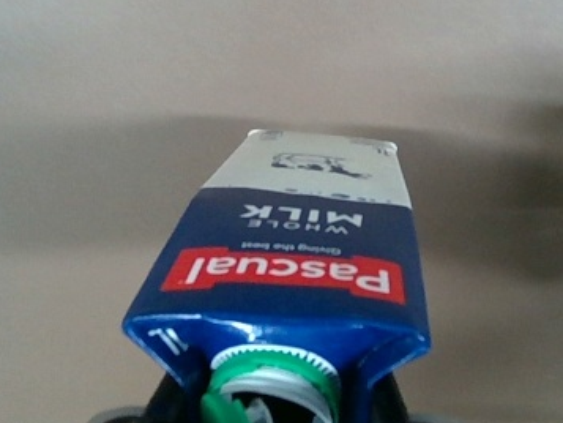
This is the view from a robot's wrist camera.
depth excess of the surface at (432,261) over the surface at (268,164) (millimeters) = 194
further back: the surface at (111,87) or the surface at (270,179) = surface at (111,87)
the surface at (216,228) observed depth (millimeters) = 174
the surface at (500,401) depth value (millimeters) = 469
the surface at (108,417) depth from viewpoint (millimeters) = 127
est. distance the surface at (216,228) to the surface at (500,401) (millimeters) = 377
